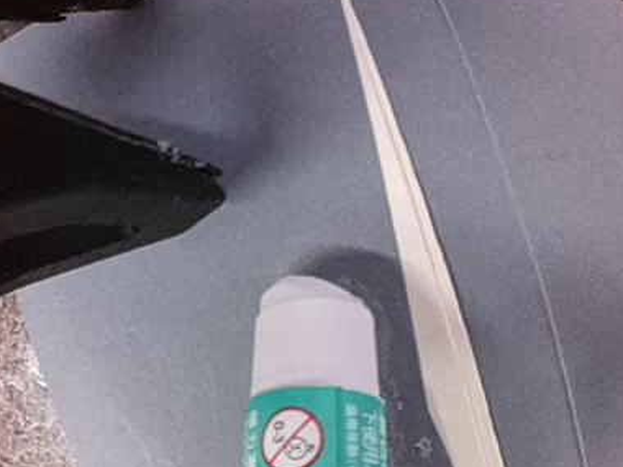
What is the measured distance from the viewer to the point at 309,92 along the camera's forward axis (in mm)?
107

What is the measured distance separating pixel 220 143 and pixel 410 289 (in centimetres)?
4.7

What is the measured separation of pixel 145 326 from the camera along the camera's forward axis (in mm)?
114

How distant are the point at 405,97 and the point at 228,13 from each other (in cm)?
4.0

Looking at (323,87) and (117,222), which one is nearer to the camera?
(117,222)

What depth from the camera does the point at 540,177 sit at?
101mm

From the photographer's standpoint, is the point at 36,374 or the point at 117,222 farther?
the point at 36,374

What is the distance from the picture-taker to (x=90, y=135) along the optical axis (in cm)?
6.2

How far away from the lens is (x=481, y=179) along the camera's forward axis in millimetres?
103

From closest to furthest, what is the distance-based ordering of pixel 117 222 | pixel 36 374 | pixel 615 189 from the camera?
pixel 117 222, pixel 615 189, pixel 36 374

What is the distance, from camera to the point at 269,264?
0.357ft

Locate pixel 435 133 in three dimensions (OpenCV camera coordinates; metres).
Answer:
(0.023, -0.019, 0.104)

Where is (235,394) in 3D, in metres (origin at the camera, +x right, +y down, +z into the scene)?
(-0.016, 0.033, 0.111)

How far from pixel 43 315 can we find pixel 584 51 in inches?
5.10

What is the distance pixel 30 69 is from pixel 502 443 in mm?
132

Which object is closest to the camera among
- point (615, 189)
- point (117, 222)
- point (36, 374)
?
point (117, 222)

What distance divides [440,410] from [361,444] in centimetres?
3.3

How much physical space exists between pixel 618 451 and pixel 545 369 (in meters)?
0.026

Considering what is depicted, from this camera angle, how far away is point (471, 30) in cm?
10.3

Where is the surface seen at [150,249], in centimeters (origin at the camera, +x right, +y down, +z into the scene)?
(-3.3, 0.3, 11.3)

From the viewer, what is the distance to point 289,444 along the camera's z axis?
7.5 centimetres

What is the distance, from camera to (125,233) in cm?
8.5
